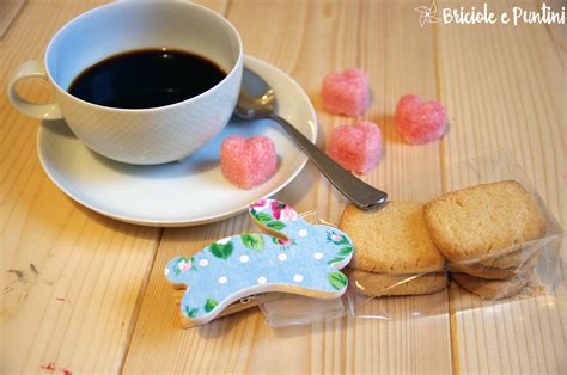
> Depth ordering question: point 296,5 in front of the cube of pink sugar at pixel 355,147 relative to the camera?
no
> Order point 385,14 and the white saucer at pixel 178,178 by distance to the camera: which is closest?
the white saucer at pixel 178,178
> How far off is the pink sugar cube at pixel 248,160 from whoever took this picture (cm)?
44.5 centimeters
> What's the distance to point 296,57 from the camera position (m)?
0.550 meters
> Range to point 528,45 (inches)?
21.9 inches
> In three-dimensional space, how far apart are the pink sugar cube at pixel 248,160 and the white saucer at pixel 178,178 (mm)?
41 millimeters
